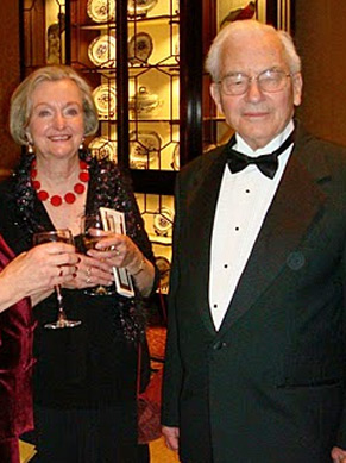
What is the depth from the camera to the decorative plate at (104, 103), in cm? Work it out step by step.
Opposite edges: (105, 83), (106, 120)
True span across the view: about 25.0 cm
Apparent span = sqrt((106 - 105)^2 + (120 - 83)^2) = 37 px
Focal length: about 710 px
Depth = focal length * true span / apparent span = 710 * 25.0 / 37 = 479.7 cm
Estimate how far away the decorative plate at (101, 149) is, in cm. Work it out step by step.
Opposite edges: (89, 147), (116, 147)
True span across the view: about 19.2 cm
Apparent span = 116 - 89 = 27 px
Depth = focal length * true span / apparent span = 710 * 19.2 / 27 = 504.9 cm
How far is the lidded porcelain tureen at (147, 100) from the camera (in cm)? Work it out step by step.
Opposite edges: (145, 86), (145, 118)
True span across the view: about 21.5 cm
Apparent span = 118 - 86 = 32 px
Depth = focal length * true span / apparent span = 710 * 21.5 / 32 = 477.0 cm
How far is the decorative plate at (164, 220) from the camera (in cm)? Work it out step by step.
Opposite edges: (164, 206), (161, 236)
True span across the view: about 20.3 cm
Apparent span = sqrt((164 - 161)^2 + (236 - 206)^2) = 30 px
Depth = focal length * true span / apparent span = 710 * 20.3 / 30 = 480.4 cm
